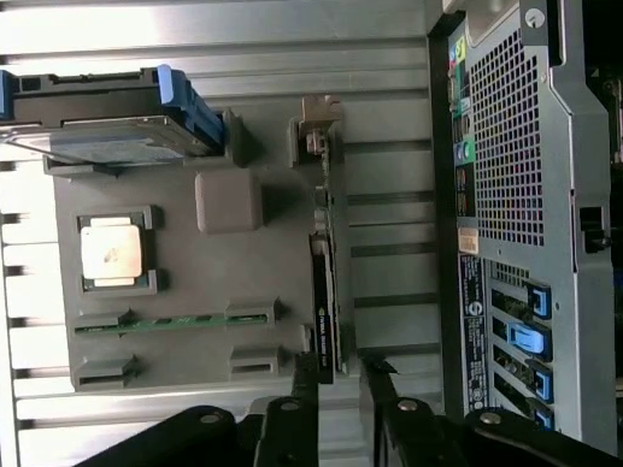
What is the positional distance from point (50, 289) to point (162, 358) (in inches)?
4.02

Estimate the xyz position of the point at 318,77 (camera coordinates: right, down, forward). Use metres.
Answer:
(0.006, -0.120, 0.362)

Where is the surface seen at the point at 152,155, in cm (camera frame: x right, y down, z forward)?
(-10.2, -5.0, 30.6)

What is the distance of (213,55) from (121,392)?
27.1 cm

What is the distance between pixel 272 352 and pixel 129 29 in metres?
0.267

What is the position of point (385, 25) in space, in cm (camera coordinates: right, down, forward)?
(5.7, -16.0, 36.1)

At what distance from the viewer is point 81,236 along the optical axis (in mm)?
342

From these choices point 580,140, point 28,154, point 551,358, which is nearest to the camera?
point 580,140

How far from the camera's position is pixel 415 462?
0.080 m

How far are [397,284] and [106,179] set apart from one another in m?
0.234

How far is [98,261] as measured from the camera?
13.47 inches

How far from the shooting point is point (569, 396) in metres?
0.209

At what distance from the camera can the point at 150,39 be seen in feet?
1.177

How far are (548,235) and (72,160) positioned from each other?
282mm

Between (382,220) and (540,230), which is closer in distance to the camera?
(540,230)

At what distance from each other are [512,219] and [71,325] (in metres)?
0.299

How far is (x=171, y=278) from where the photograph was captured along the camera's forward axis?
1.179 feet

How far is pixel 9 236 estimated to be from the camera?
365 millimetres

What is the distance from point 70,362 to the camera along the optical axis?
362 mm

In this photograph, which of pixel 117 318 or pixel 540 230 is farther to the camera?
pixel 117 318

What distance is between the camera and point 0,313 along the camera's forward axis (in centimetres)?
36.8

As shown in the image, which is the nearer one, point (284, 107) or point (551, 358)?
point (551, 358)

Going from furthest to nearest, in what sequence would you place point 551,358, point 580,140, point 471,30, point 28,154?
point 28,154
point 471,30
point 551,358
point 580,140
